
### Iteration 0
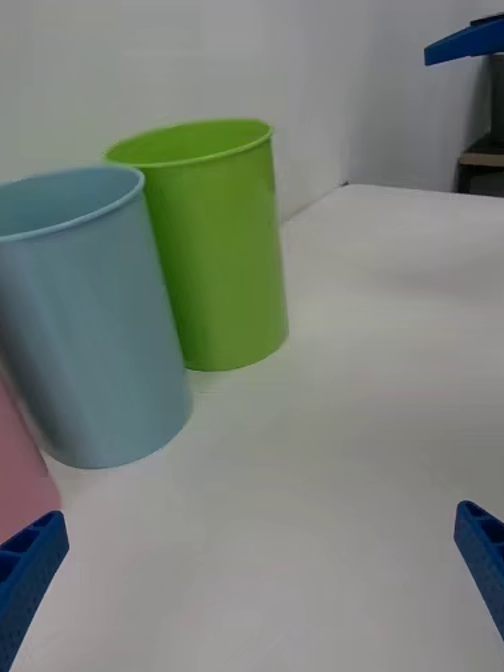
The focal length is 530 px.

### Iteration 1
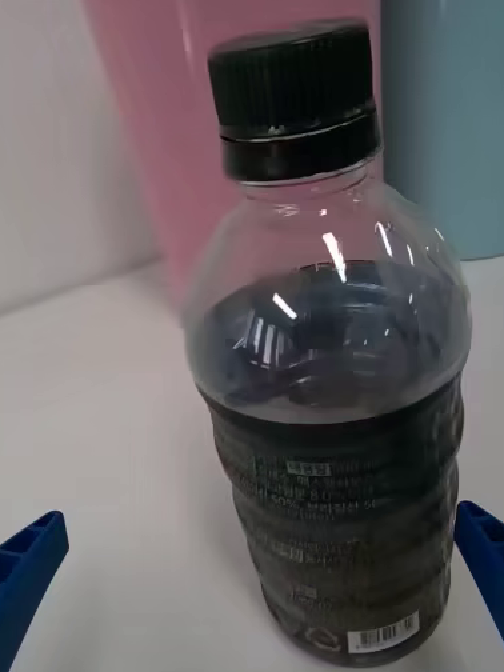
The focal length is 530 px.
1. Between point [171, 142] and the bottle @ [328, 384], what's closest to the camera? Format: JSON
{"value": "bottle @ [328, 384]"}
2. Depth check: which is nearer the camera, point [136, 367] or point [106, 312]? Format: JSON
{"value": "point [136, 367]"}
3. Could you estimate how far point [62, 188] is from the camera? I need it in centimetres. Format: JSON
{"value_cm": 41.1}
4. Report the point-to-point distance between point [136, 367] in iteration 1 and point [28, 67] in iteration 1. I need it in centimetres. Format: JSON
{"value_cm": 21.8}
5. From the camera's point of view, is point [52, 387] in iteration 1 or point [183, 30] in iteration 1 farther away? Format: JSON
{"value": "point [52, 387] in iteration 1"}
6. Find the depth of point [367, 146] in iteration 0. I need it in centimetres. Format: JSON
{"value_cm": 102.9}
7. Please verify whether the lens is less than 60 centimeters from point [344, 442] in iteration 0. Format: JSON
{"value": true}
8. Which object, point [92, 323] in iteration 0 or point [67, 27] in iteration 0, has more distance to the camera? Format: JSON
{"value": "point [67, 27] in iteration 0"}
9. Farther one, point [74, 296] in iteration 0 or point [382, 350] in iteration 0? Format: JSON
{"value": "point [382, 350] in iteration 0"}
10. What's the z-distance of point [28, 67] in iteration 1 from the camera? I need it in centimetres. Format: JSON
{"value_cm": 37.0}
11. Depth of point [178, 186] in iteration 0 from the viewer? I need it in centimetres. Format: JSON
{"value_cm": 45.2}
